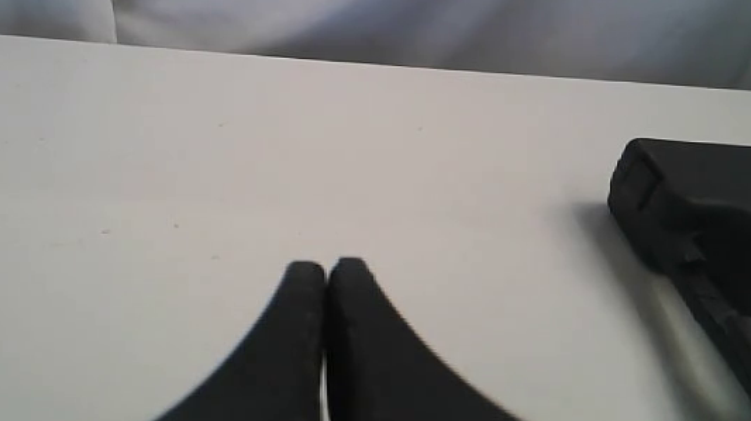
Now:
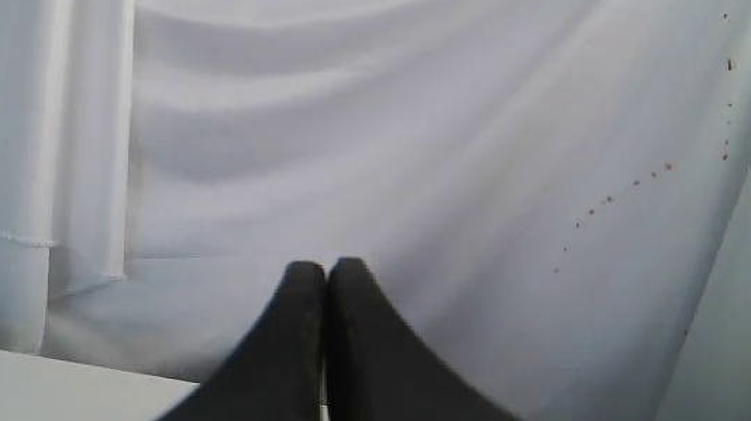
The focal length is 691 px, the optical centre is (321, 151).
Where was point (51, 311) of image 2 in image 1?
[119, 10]
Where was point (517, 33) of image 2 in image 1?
out of view
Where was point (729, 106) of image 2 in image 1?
out of view
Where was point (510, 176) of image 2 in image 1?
out of view
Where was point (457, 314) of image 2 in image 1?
out of view
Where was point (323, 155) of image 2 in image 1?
out of view
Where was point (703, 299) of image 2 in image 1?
out of view
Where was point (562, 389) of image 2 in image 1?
[653, 38]
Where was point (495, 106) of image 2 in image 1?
out of view
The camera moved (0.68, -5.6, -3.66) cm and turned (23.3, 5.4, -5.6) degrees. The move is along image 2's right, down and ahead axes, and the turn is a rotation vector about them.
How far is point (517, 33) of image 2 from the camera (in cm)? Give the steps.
In image 1: out of view, so can't triangulate
Depth: about 89.4 cm
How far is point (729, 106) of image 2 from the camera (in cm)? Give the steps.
In image 1: out of view, so can't triangulate
Depth: about 91.6 cm
